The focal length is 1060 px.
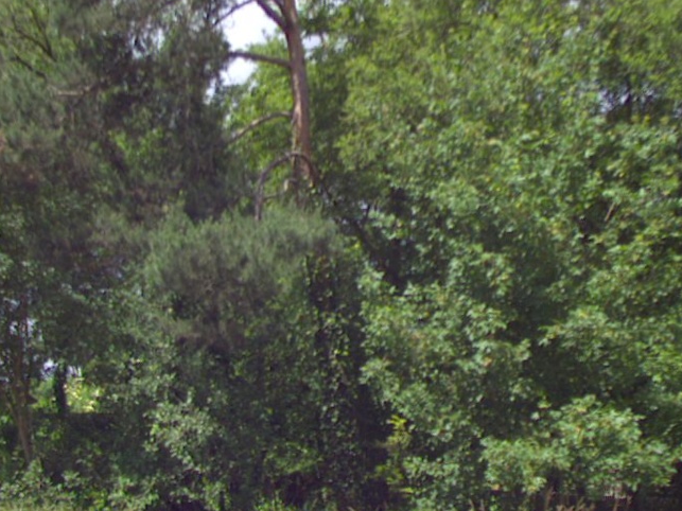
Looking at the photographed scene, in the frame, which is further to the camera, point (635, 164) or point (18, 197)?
point (18, 197)

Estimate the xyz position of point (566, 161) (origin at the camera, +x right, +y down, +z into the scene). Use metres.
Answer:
(2.04, -0.80, 10.19)

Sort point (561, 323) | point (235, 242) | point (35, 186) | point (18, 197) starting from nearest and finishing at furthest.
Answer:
point (561, 323) < point (235, 242) < point (35, 186) < point (18, 197)

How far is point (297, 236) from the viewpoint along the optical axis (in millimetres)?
10202

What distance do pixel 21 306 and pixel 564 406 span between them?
794cm

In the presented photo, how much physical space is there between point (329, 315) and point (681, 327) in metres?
4.36

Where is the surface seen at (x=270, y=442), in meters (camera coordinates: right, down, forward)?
(-0.82, 2.15, 12.34)

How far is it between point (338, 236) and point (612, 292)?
9.19ft

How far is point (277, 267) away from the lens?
1001 cm

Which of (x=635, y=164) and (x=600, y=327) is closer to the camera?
(x=600, y=327)

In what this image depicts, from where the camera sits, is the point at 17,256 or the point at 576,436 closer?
the point at 576,436

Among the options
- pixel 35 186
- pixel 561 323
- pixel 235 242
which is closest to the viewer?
pixel 561 323

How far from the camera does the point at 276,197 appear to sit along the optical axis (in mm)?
11395

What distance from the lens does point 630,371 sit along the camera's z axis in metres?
9.99

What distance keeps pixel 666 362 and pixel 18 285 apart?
341 inches

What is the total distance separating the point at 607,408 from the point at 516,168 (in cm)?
219

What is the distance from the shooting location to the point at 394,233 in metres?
10.9

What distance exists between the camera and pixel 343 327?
13333 mm

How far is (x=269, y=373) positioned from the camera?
15.2 m

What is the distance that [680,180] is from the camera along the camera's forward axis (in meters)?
9.89

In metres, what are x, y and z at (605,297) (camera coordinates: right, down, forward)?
(2.38, 0.39, 10.00)

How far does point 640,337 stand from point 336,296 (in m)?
4.30

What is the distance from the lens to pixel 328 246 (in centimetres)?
1103
